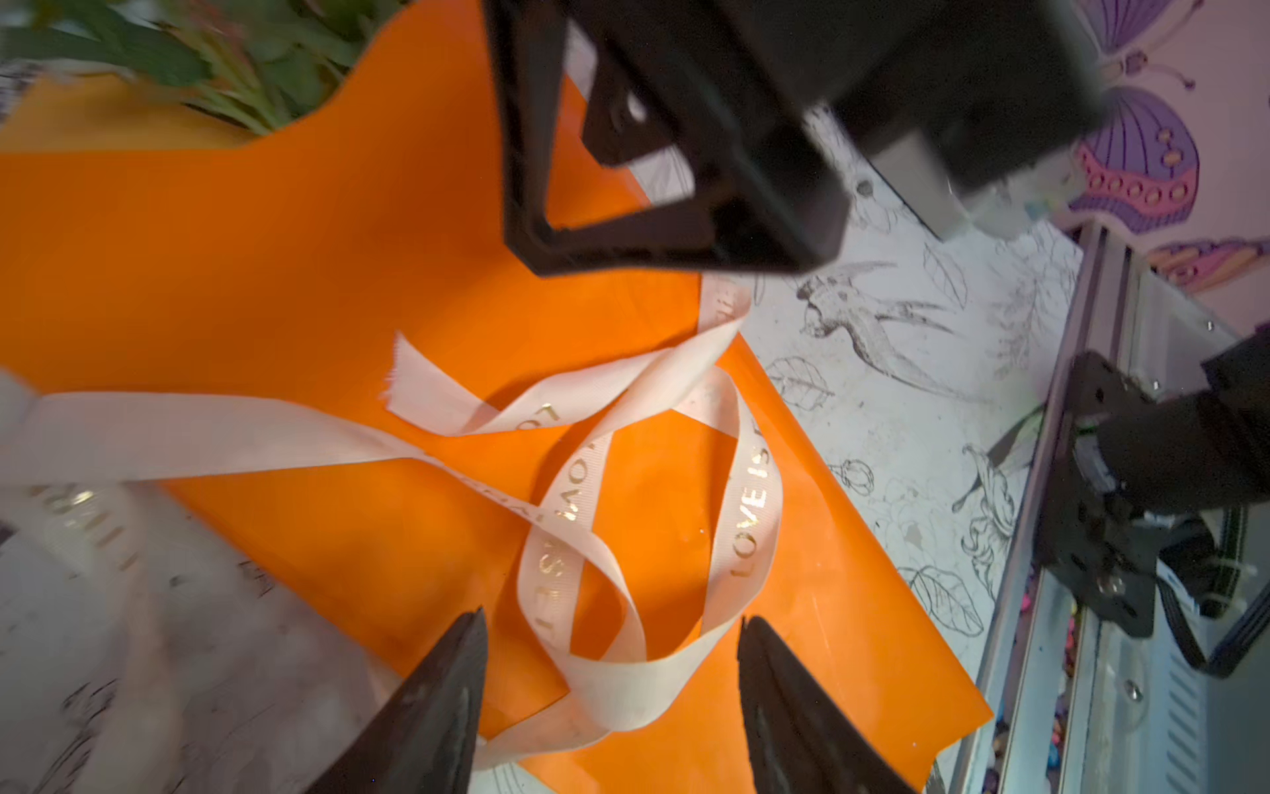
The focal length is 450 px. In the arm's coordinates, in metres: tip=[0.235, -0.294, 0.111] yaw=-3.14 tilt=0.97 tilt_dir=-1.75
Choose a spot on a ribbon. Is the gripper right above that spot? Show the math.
Ribbon: at (749, 522)
Going straight down, the gripper lands at: (554, 642)
Gap right in the picture ≈ 0.076 m
Gap up in the picture ≈ 0.040 m
Picture right, in the arm's axes = (cos(yaw), sin(yaw)) = (cos(-3.14), sin(-3.14)) = (-1.000, -0.002)
Picture up, in the arm's axes = (-sin(yaw), cos(yaw)) = (0.002, -1.000)
Move = gap right * picture right + gap up * picture up = 0.076 * (-1.000, -0.002) + 0.040 * (0.002, -1.000) = (-0.076, -0.040) m
New position = tip + move = (0.235, -0.294) + (-0.076, -0.040) = (0.159, -0.334) m
Length of the move = sqrt((-0.076)^2 + (-0.040)^2) = 0.086 m
Lined up (within 0.02 m)? 0.086 >= 0.02, so no
